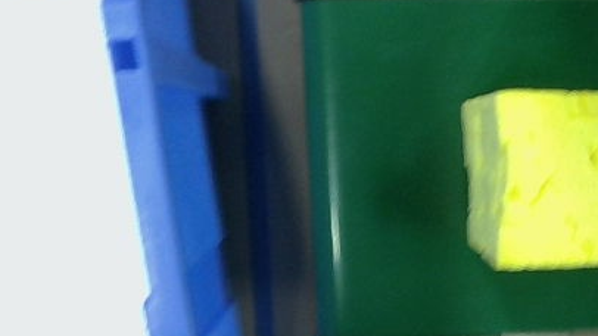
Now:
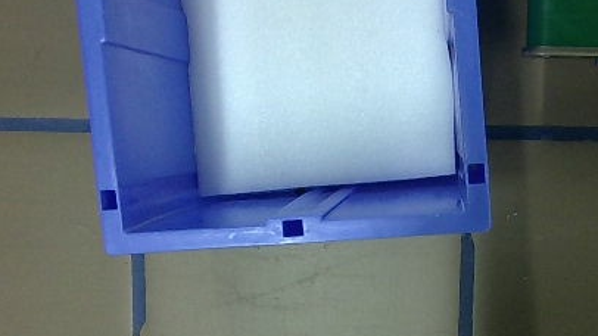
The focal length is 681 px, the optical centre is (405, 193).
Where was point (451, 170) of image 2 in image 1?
out of view
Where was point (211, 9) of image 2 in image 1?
out of view
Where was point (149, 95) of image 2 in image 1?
out of view
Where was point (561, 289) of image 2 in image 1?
out of view
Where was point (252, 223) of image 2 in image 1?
out of view
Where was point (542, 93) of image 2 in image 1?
out of view
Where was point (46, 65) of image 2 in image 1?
out of view
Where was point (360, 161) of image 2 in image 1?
out of view
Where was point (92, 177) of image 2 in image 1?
out of view
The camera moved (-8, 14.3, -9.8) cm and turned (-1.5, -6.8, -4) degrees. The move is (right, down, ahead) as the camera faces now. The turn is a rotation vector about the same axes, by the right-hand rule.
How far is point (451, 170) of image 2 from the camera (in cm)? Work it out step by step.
In image 1: out of view, so can't triangulate
Depth by eye ≈ 44.3 cm
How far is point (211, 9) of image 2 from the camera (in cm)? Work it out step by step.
In image 1: out of view, so can't triangulate
Depth by eye ≈ 43.9 cm
